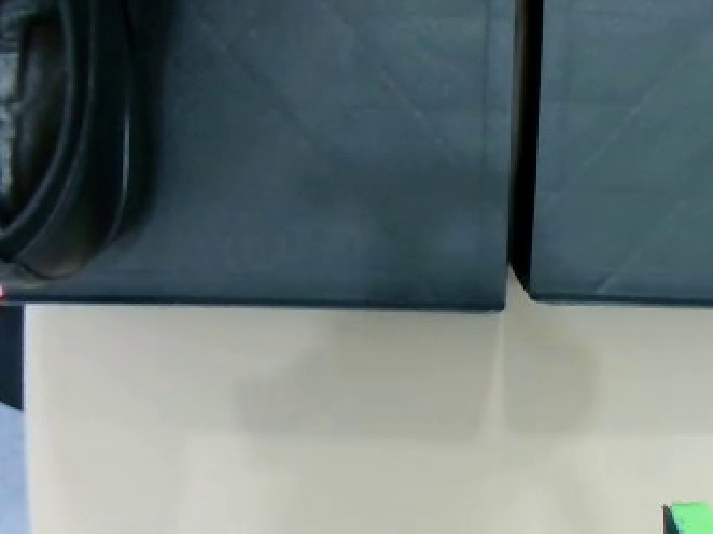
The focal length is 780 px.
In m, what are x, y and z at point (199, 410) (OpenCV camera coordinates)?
(-0.077, 0.068, 0.370)

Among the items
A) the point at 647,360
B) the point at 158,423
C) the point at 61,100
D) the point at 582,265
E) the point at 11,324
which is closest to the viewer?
the point at 61,100

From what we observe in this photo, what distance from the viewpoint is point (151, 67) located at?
0.963ft

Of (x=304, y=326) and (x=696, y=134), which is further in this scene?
(x=304, y=326)

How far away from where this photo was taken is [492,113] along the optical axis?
28.0cm

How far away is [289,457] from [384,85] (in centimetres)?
18.1

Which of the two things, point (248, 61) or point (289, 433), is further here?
point (289, 433)

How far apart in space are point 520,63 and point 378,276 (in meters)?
0.097

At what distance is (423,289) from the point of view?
29.5 cm

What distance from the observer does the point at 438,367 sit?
0.357 m

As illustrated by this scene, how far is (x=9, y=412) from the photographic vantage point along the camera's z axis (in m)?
1.332

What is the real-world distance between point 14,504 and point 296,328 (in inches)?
47.87

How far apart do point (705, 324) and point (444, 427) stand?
0.133m

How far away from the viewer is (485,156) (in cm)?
28.3

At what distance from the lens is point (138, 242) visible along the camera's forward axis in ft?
1.006

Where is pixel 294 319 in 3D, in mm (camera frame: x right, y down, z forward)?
(-29, 24, 365)

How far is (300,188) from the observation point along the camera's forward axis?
0.967ft

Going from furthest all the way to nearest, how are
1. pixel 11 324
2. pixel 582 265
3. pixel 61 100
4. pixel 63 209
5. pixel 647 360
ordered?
pixel 11 324, pixel 647 360, pixel 582 265, pixel 61 100, pixel 63 209

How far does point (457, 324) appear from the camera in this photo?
1.168 feet

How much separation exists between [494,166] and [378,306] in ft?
0.226

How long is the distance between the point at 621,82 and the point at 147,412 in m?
0.264

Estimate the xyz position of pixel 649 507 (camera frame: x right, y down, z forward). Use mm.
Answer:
(138, 114, 342)
